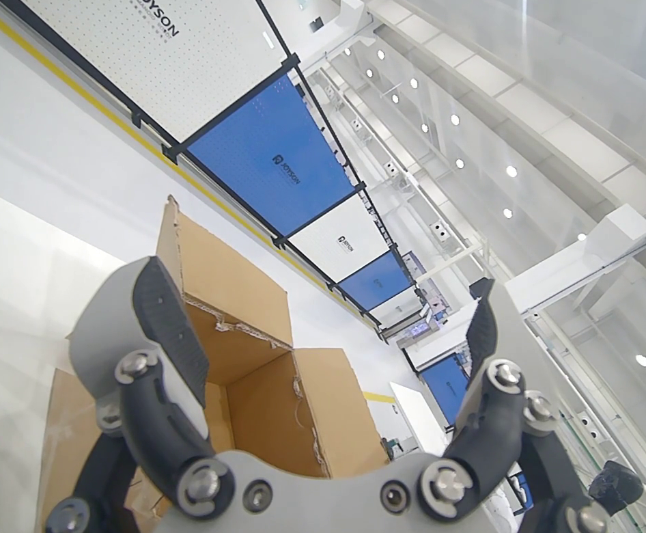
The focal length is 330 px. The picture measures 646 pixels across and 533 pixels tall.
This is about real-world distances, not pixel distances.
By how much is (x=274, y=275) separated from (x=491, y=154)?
25.804 ft

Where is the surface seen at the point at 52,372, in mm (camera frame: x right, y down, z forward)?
(-319, 124, 373)

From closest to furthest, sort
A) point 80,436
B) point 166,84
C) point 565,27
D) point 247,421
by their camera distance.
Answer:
point 80,436, point 247,421, point 166,84, point 565,27

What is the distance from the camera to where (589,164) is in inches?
259.33

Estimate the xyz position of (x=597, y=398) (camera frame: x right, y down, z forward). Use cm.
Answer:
(641.4, 309.5, 719.9)

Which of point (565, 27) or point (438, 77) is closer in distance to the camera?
point (565, 27)

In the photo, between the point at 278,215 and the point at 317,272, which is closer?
the point at 278,215

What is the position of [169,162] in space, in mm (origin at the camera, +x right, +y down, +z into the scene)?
(-1138, -771, 2390)

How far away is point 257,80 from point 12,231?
2.248m

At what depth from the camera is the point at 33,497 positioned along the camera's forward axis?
293mm

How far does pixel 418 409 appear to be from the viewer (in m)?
2.013

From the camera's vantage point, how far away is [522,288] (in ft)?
22.557

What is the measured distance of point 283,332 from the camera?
59.6 centimetres

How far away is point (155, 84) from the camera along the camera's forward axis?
6.755ft

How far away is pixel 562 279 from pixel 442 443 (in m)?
6.305

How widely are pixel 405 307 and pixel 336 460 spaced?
6219 mm

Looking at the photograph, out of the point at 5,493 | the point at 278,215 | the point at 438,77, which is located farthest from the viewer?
the point at 438,77

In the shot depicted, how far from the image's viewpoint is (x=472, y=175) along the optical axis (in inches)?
355.51

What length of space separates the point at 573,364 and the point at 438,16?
374.96 inches

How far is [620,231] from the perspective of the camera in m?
5.622

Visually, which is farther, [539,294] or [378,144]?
[378,144]

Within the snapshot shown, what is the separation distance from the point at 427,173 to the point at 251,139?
25.769 feet

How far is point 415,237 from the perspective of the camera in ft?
28.740
